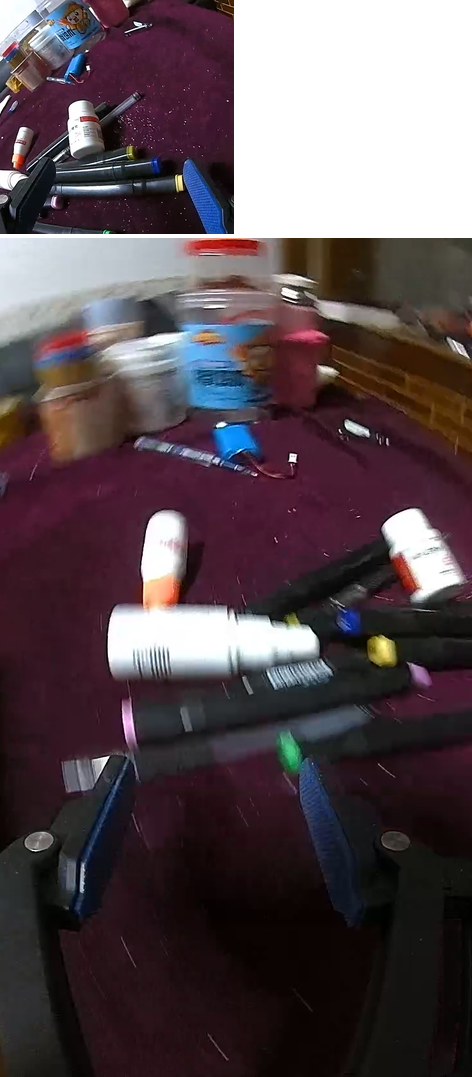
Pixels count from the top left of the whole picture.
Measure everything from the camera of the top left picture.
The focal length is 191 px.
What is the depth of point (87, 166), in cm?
16.7
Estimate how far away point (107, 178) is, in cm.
15.0
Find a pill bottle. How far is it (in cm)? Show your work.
Pixel: (83, 129)
Edges: (67, 131), (101, 126)
Apparent size = √((101 − 67)² + (131 − 126)²) = 34 px
Physical size ≈ 3.4 cm
Distance from the camera = focal length × physical size / apparent size = 191 × 3.4 / 34 = 19.1 cm
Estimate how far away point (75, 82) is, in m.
0.346
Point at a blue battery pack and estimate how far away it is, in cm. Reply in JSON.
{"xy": [76, 64], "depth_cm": 36.3}
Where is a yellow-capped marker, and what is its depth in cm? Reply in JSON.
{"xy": [116, 186], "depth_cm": 14.0}
